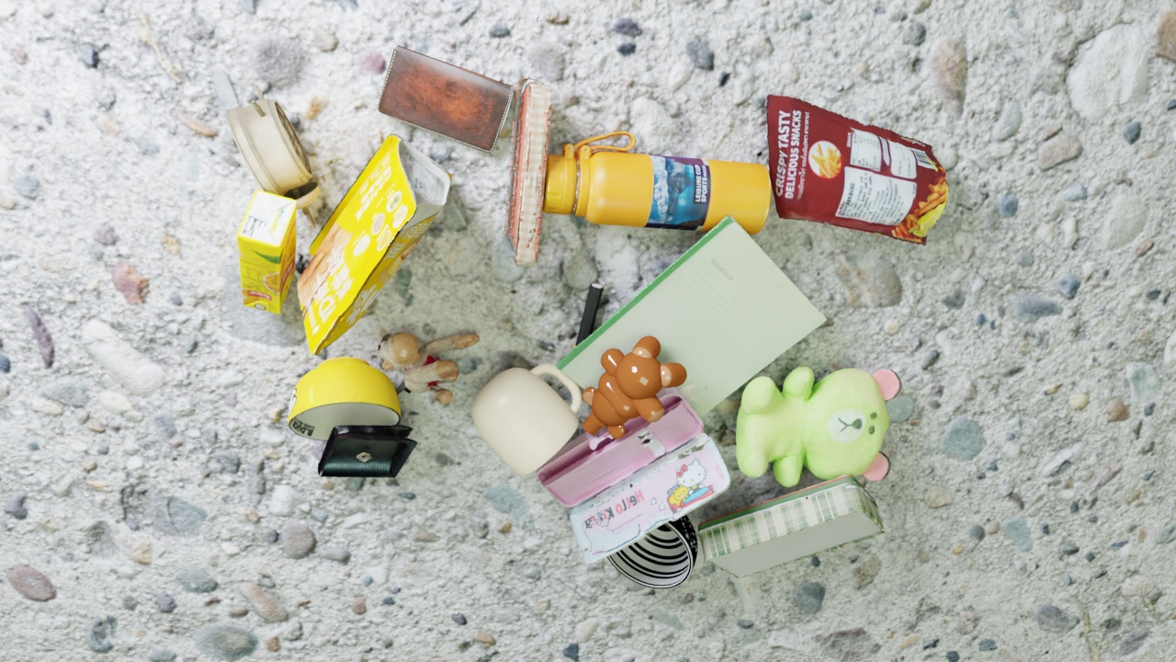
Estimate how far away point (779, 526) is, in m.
1.003
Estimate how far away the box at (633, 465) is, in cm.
98.0
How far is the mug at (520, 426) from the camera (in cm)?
94.9
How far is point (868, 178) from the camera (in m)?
0.865
